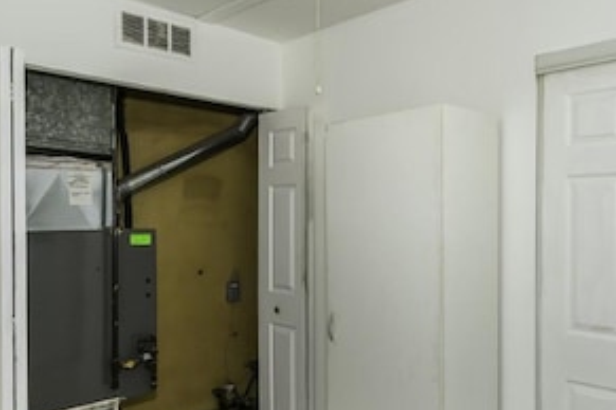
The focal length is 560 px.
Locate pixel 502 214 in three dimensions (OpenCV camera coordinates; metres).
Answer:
(0.88, 0.05, 2.45)

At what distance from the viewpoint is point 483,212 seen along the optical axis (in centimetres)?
234

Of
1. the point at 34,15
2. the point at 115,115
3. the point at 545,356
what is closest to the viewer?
the point at 545,356

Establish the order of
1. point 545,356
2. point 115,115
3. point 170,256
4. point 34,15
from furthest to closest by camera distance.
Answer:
1. point 170,256
2. point 115,115
3. point 34,15
4. point 545,356

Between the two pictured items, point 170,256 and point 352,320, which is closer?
point 352,320

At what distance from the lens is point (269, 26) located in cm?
351

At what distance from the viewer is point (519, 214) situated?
238 centimetres

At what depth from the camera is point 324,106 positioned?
3.44 meters

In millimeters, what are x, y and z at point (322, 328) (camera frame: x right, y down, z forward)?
(108, 793, 3493)

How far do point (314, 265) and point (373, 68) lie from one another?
46.6 inches

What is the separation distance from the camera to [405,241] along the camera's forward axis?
7.48ft

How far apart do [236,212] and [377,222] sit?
2.41 meters

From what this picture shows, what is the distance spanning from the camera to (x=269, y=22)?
3438mm

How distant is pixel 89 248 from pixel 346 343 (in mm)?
1511

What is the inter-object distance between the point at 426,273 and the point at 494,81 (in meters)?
0.97

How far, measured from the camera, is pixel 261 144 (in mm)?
3713

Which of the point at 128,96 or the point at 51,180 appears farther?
the point at 128,96

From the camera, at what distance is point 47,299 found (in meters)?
3.00

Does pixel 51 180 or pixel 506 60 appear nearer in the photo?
pixel 506 60

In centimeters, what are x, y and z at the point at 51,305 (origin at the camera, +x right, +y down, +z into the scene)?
(-127, 53, 301)

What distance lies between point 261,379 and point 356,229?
5.33ft

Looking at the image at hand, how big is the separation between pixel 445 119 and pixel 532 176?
0.50 metres

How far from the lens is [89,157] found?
130 inches
